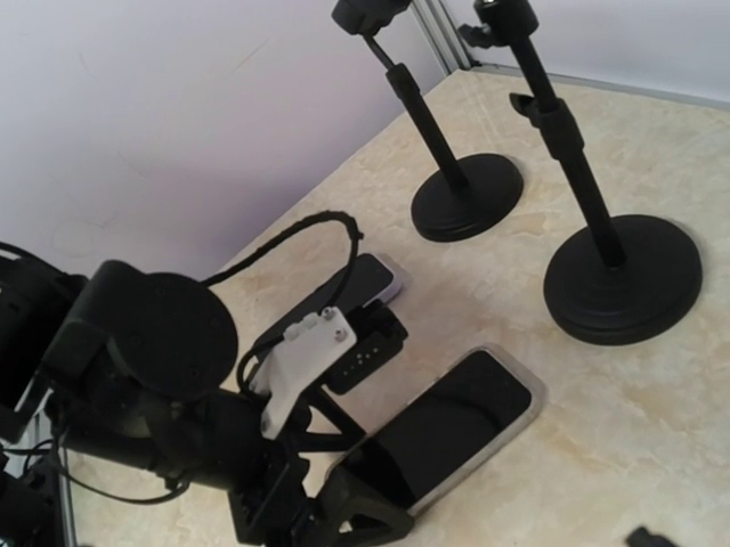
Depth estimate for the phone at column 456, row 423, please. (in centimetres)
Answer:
About 37.4cm.
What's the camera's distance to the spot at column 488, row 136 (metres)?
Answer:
About 0.622m.
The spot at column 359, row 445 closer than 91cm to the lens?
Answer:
Yes.
